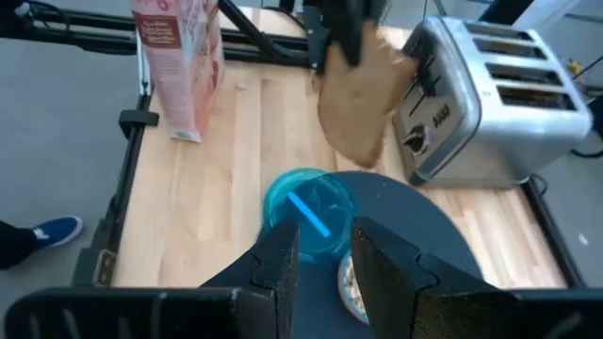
What is the depth value of the point at 251,235?

46.3 cm.

What is the depth value of the point at 431,159?

51.1 cm.

What is the depth value of the point at 537,124?

44.9 cm.

What is the depth value of the point at 65,84?

155.1 cm.

